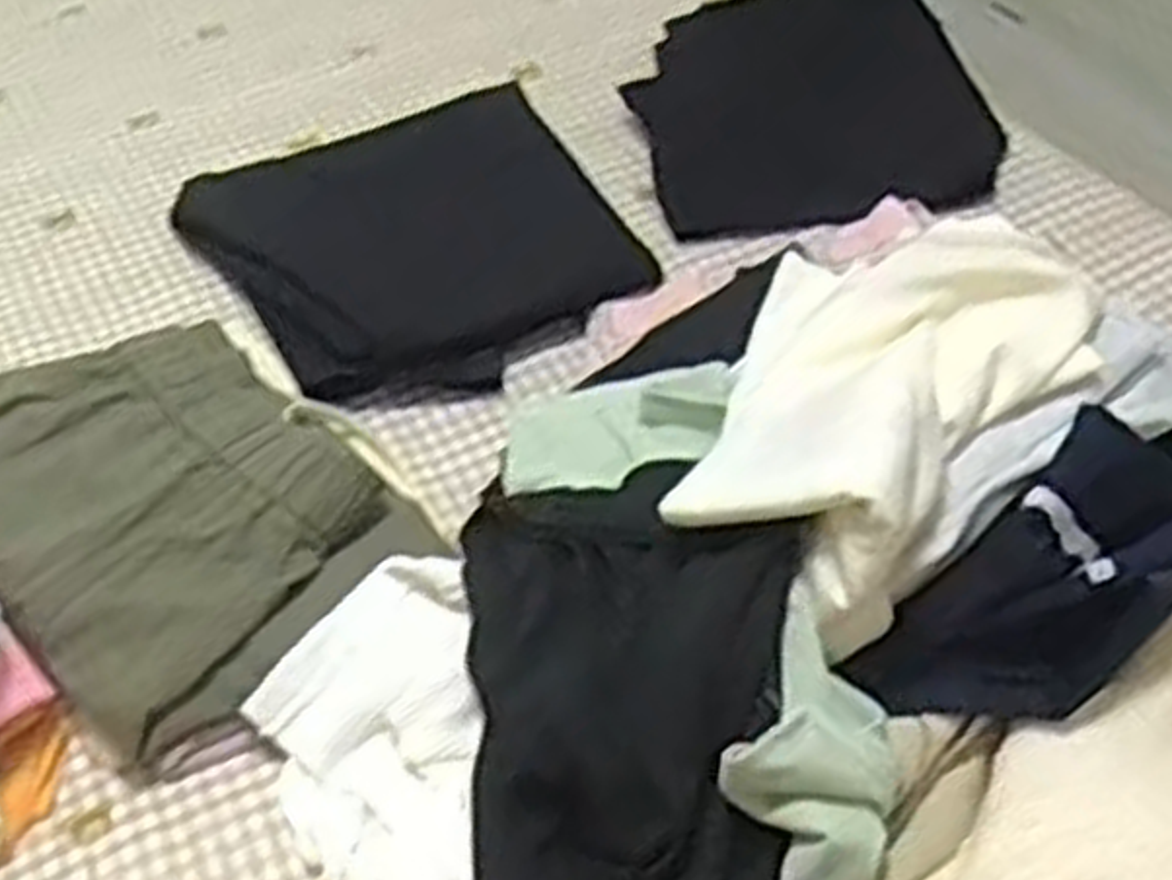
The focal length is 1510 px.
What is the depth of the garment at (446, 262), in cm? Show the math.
Edge pixels: (170, 216), (660, 278)
Real size ≈ 33.9 cm
Apparent size = √((660 - 170)² + (278 - 216)²) = 494 px
Depth = focal length · real size / apparent size = 1510 · 33.9 / 494 = 103.6 cm
